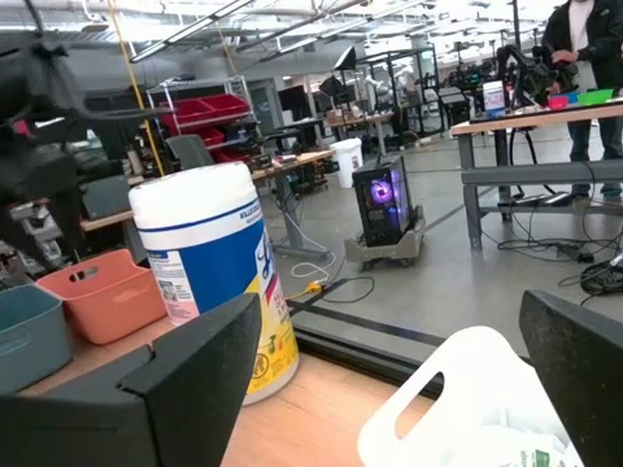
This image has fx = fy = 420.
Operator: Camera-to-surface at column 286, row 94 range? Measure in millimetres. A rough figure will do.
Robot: 3801
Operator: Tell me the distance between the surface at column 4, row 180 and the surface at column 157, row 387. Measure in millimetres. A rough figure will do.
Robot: 480
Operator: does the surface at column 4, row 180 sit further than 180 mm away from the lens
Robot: yes
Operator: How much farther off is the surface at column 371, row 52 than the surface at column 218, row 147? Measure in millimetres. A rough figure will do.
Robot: 1233
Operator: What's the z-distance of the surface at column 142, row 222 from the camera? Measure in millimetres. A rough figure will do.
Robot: 341
